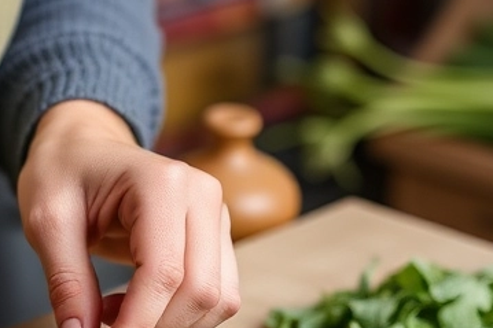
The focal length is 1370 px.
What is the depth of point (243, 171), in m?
1.33
